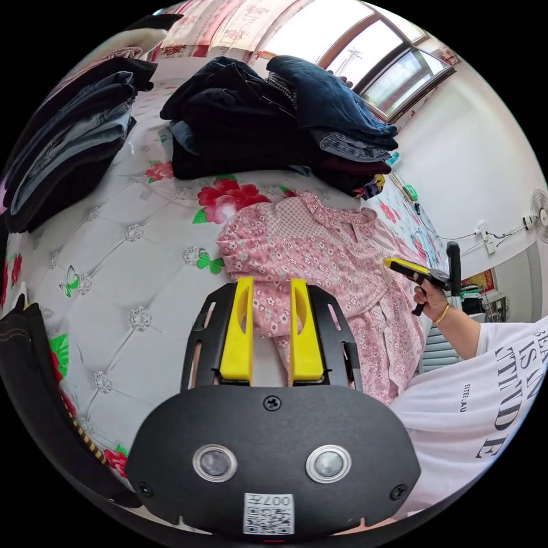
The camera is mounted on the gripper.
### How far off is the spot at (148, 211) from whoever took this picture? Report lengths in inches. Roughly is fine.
8

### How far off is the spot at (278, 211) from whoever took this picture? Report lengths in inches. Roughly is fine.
11

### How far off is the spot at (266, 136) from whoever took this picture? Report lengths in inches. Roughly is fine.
10

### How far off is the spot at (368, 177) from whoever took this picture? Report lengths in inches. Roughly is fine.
16

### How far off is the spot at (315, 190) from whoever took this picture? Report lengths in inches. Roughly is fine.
16

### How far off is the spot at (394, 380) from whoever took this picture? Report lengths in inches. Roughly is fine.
11

